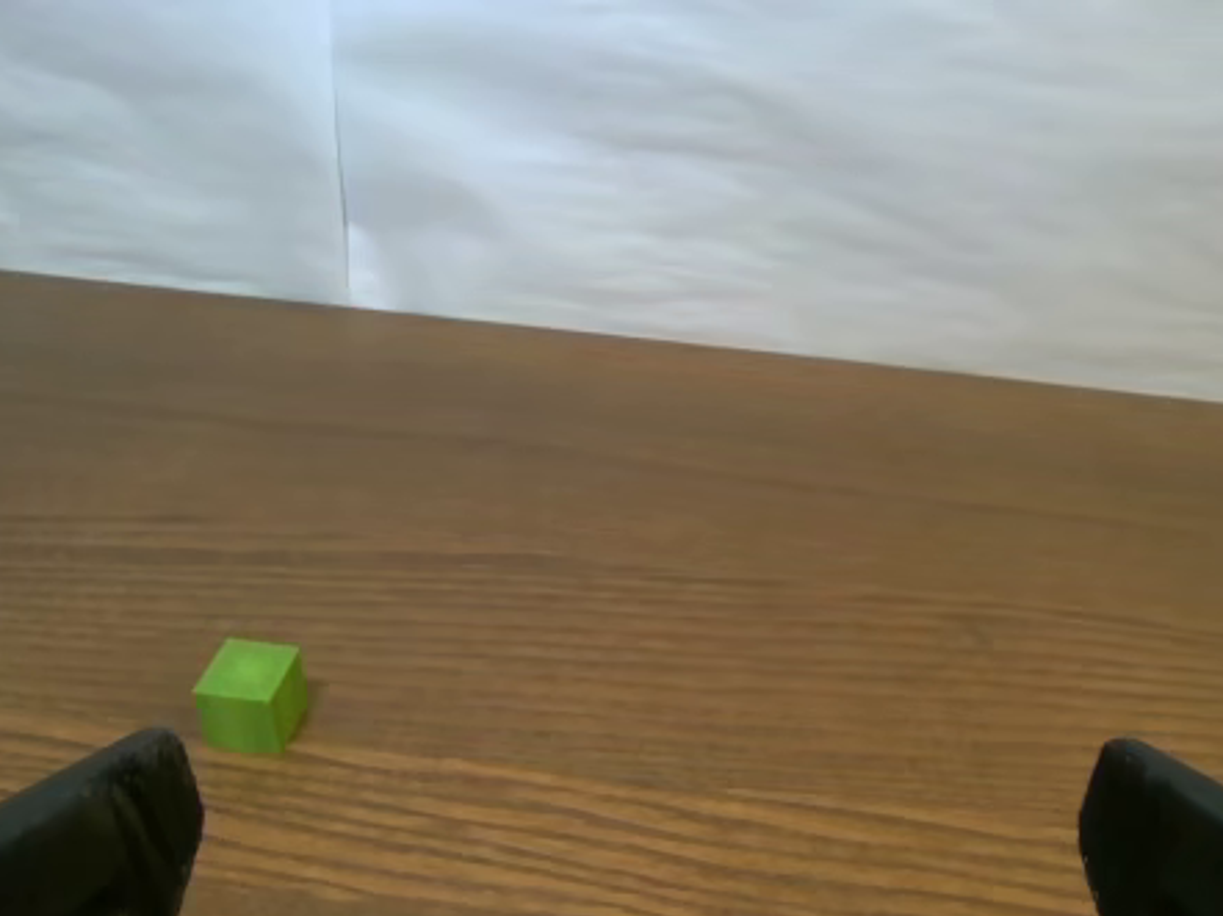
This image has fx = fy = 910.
A grasp on the green cube requires a jaw opening of about 36 mm.
The depth of the green cube is 292 mm.
